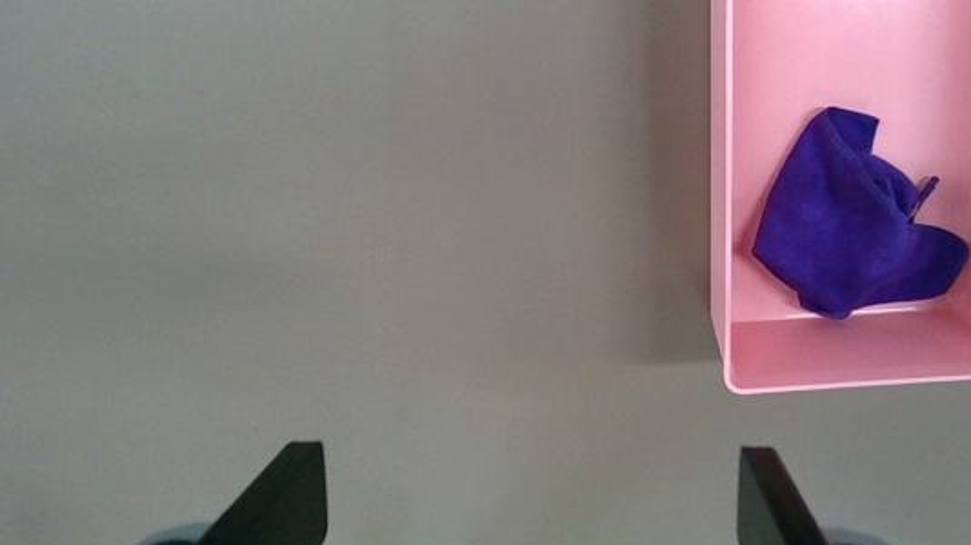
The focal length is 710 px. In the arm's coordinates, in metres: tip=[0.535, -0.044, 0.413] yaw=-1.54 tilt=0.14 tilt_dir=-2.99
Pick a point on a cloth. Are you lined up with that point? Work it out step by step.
Cloth: pixel (853, 222)
Going straight down, the gripper lands at: (559, 151)
Error right in the picture: about 0.232 m
Error up in the picture: about -0.052 m
Picture right, in the arm's axes = (cos(yaw), sin(yaw)) = (cos(-1.54), sin(-1.54)) = (0.031, -1.000)
Picture up, in the arm's axes = (-sin(yaw), cos(yaw)) = (1.000, 0.031)
Move = error right * picture right + error up * picture up = 0.232 * (0.031, -1.000) + (-0.052) * (1.000, 0.031) = (-0.045, -0.234) m
Target = tip + move = (0.535, -0.044) + (-0.045, -0.234) = (0.490, -0.278) m
Distance to move = sqrt((-0.045)^2 + (-0.234)^2) = 0.238 m
Lined up (within 0.02 m)? 0.238 >= 0.02, so no
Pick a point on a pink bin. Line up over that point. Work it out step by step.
Pink bin: pixel (722, 168)
Going straight down, the gripper lands at: (559, 151)
Error right in the picture: about 0.119 m
Error up in the picture: about -0.001 m
Picture right, in the arm's axes = (cos(yaw), sin(yaw)) = (cos(-1.54), sin(-1.54)) = (0.031, -1.000)
Picture up, in the arm's axes = (-sin(yaw), cos(yaw)) = (1.000, 0.031)
Move = error right * picture right + error up * picture up = 0.119 * (0.031, -1.000) + (-0.001) * (1.000, 0.031) = (0.003, -0.119) m
Target = tip + move = (0.535, -0.044) + (0.003, -0.119) = (0.538, -0.163) m
Distance to move = sqrt(0.003^2 + (-0.119)^2) = 0.119 m
Lined up before the move (within 0.02 m)? 0.119 >= 0.02, so no
